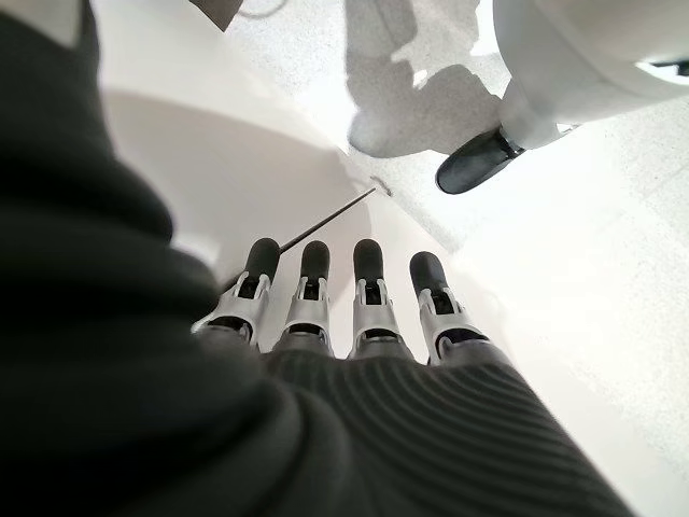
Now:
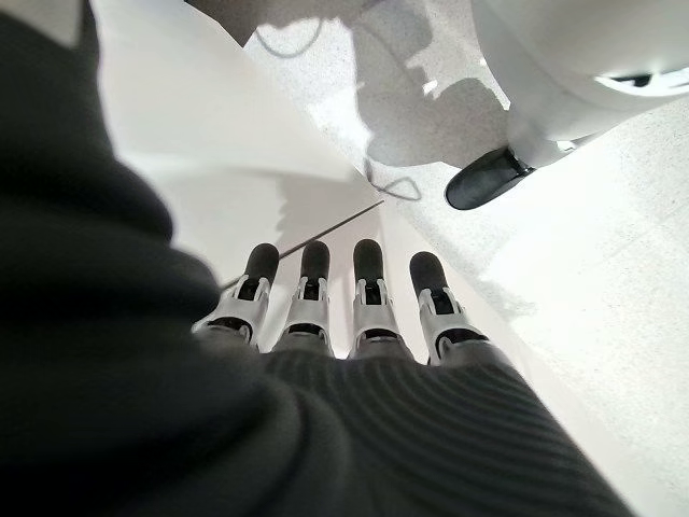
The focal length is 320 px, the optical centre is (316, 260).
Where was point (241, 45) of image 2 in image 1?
[222, 30]
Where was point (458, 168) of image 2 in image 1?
[448, 152]
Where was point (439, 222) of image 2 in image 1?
[431, 207]
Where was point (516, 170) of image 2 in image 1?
[506, 152]
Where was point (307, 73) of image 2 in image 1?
[292, 59]
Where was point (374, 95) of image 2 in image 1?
[361, 80]
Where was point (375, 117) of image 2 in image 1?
[363, 103]
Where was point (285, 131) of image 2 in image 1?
[276, 119]
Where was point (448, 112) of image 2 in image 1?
[436, 96]
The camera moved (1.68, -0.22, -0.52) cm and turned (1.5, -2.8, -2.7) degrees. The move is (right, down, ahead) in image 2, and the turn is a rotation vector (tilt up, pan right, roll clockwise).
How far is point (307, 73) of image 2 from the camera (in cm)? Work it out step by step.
Same point in image 1: (292, 59)
Lens distortion: small
Without the rotation = (292, 59) rotated by (-1.5, 2.8, 2.7) degrees = (317, 70)
Disparity in x = 317 - 307 = 10 px
Pixels from centre = 317 - 316 = 1 px
Depth = (focal length * move right - pixels from centre * move ahead) / disparity = (320 * 1.68 - 1 * (-0.52)) / 10 = (537.6 - (-0.52)) / 10 = 538.12 / 10 = 53.8 cm
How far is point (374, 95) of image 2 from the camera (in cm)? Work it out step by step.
Same point in image 1: (361, 80)
Lens distortion: small
Without the rotation = (361, 80) rotated by (-1.5, 2.8, 2.7) degrees = (385, 92)
Disparity in x = 385 - 374 = 11 px
Pixels from centre = 385 - 316 = 69 px
Depth = (focal length * move right - pixels from centre * move ahead) / disparity = (320 * 1.68 - 69 * (-0.52)) / 11 = (537.6 - (-35.88)) / 11 = 573.48 / 11 = 52.1 cm
